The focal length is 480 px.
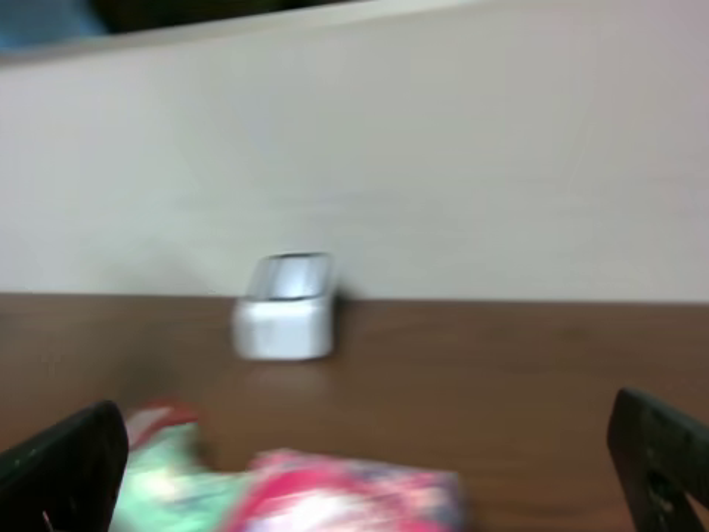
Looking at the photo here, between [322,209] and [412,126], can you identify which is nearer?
[412,126]

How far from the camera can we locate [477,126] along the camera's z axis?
0.547 metres

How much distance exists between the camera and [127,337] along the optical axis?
61.6cm

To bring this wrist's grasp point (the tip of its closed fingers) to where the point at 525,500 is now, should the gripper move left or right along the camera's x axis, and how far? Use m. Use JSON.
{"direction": "right", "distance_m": 0.116}

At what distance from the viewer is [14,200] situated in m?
0.734

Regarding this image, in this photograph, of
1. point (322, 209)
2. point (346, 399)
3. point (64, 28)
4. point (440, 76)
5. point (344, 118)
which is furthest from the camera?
point (64, 28)

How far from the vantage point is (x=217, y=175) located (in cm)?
64.2

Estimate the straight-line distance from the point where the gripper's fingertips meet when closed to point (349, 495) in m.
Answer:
0.195

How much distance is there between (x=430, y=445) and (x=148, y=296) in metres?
0.529

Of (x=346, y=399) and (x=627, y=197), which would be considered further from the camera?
(x=627, y=197)

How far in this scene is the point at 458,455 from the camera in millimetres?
371

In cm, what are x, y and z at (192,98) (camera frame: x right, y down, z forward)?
(-20.7, -21.4, 61.2)

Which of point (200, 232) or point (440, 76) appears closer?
point (440, 76)

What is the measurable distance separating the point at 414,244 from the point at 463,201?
0.082 meters

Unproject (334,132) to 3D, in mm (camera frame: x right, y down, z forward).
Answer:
(-24, -164, 586)

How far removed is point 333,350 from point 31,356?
38.4 cm

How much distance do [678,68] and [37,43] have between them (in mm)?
822

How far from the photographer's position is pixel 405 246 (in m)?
0.617

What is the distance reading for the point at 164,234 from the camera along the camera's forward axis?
2.271 feet

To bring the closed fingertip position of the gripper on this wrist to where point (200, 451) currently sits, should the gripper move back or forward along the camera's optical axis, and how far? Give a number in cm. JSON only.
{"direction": "forward", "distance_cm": 31.2}

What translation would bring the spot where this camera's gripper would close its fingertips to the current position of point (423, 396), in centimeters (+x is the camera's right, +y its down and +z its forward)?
(6.3, 8.7, 34.9)

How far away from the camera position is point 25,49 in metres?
0.683

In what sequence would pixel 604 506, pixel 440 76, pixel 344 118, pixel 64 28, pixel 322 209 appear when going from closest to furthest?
pixel 604 506 < pixel 440 76 < pixel 344 118 < pixel 322 209 < pixel 64 28

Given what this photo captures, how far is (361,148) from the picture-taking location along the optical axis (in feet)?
1.921

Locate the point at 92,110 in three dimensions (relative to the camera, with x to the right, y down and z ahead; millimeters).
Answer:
(-357, -212, 650)

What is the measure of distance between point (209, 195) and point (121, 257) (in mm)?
187

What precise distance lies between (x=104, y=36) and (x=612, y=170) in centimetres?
67.9
